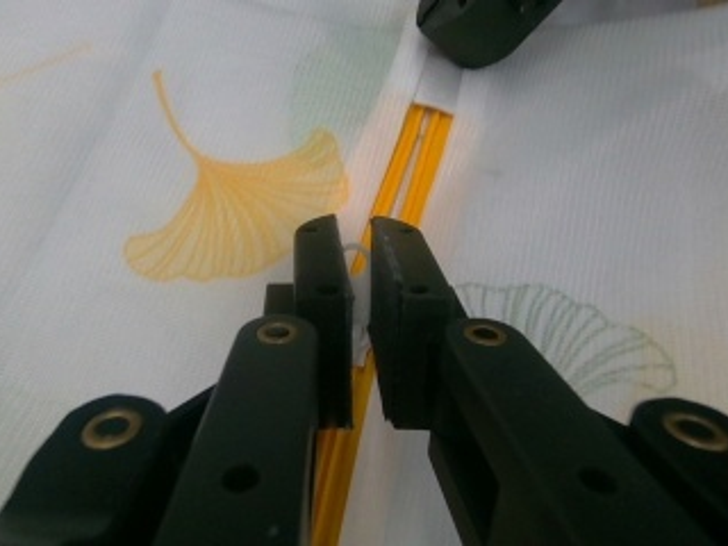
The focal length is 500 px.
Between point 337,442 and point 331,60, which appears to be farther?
point 331,60

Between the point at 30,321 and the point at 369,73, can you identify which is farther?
the point at 369,73

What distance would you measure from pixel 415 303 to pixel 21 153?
0.342 ft

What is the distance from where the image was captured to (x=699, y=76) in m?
0.149

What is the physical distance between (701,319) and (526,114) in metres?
0.066

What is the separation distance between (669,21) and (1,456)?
207 mm

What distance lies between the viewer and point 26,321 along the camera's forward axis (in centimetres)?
10.0

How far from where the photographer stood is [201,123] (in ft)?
0.398

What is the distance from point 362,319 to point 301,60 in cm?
7.6

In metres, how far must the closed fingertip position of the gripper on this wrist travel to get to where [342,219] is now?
0.013

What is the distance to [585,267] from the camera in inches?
4.94

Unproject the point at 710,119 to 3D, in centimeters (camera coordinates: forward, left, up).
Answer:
(14.4, -9.5, 4.2)

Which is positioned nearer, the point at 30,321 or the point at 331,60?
the point at 30,321

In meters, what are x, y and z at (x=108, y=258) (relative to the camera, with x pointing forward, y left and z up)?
(0.107, 0.058, 0.003)

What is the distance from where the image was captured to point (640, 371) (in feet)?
0.388

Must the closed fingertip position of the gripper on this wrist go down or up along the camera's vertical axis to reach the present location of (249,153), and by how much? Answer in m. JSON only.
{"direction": "up", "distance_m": 0.025}

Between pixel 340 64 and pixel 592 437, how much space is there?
0.114 m

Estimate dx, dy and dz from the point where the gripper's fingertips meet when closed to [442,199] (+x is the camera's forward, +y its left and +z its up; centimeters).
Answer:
(1.6, -2.4, 1.4)

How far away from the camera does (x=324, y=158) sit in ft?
0.403

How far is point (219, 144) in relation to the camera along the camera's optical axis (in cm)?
12.0

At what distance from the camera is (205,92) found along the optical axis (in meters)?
0.125

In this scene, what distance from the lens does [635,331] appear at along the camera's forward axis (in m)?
0.122

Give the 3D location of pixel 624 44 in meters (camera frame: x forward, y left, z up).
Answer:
(0.149, -0.075, 0.066)

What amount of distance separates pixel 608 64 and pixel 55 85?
15.1cm

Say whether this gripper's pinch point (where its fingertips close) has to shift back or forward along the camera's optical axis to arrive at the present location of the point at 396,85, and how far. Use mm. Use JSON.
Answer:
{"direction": "forward", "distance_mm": 24}
